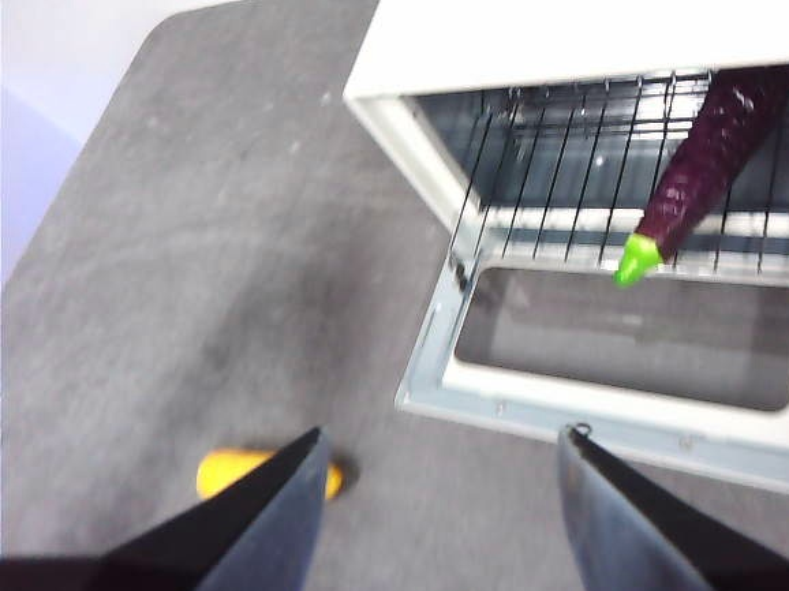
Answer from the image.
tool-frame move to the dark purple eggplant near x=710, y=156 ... right by 15 cm / up by 3 cm / forward by 24 cm
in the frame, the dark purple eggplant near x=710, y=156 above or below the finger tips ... above
